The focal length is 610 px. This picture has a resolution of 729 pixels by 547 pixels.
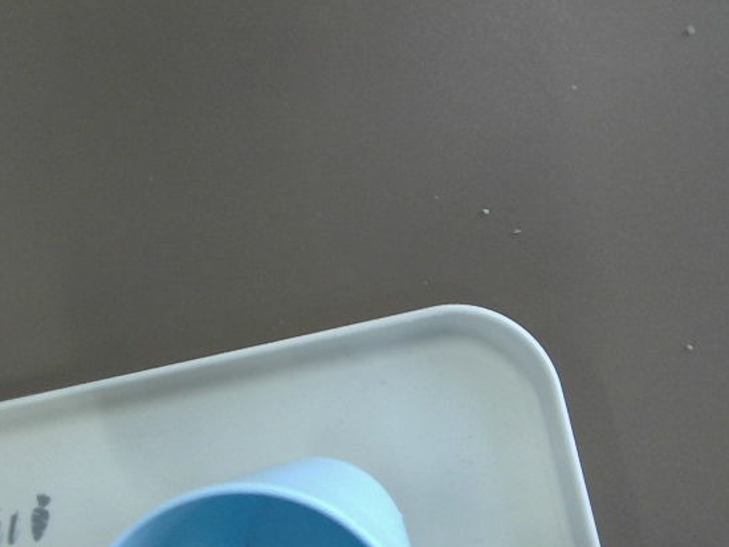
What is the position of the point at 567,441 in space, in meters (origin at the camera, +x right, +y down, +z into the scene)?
(0.067, 0.056, 0.204)

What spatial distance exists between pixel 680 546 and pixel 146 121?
0.812 ft

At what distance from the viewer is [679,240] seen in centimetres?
21.4

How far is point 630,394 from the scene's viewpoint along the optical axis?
21.2 centimetres

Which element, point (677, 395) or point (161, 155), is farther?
point (161, 155)

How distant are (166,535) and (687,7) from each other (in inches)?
10.09

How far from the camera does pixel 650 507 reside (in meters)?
0.209

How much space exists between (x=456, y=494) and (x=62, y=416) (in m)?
0.149

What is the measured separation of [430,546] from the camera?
8.42 inches

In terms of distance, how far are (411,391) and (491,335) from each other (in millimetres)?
34

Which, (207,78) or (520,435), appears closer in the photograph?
(520,435)

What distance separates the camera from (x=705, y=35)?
21.9cm

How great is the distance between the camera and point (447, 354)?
218mm

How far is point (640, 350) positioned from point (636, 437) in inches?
1.18

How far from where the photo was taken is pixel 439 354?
0.218 m

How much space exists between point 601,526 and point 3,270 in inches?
9.56

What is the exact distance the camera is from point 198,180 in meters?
0.236

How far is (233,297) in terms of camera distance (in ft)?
0.757

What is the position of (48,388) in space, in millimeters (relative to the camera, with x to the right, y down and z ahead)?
(-122, 44, 236)

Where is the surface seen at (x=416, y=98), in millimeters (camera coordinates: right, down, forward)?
(20, -65, 229)
